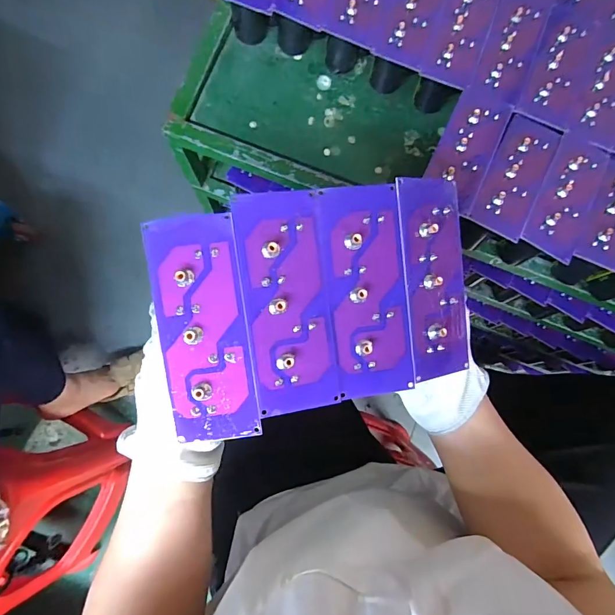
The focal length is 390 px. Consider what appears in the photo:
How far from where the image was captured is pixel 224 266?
0.797 ft

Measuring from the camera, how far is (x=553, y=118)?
1.336 ft

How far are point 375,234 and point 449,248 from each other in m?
0.061

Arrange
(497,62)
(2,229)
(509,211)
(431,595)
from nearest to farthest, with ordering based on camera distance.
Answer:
(431,595), (509,211), (497,62), (2,229)

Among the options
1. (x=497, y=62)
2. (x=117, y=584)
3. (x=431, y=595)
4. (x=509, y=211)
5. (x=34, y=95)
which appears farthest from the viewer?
(x=34, y=95)

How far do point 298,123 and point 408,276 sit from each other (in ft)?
0.900

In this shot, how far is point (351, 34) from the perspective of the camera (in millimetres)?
419

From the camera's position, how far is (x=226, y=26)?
0.457 meters

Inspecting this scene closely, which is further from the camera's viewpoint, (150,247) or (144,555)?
(144,555)

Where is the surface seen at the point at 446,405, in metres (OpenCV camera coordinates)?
(0.118, 0.084, 0.324)

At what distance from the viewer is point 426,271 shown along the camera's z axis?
0.884 feet

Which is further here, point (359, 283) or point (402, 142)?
point (402, 142)

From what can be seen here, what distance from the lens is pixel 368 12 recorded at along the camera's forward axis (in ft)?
1.376

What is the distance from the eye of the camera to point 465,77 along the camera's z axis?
41.0cm

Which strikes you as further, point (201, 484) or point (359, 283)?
point (201, 484)

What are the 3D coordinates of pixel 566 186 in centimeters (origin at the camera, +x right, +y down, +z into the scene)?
(25.3, -11.7, 38.0)

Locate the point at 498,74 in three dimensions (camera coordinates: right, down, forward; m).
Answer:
(0.197, -0.239, 0.410)

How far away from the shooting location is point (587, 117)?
412 mm

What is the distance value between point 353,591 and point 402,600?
2.8 centimetres

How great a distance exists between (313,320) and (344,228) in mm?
63

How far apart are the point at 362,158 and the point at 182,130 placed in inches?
7.67

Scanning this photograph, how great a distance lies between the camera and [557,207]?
38.0cm

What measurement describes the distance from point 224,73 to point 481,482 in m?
0.492
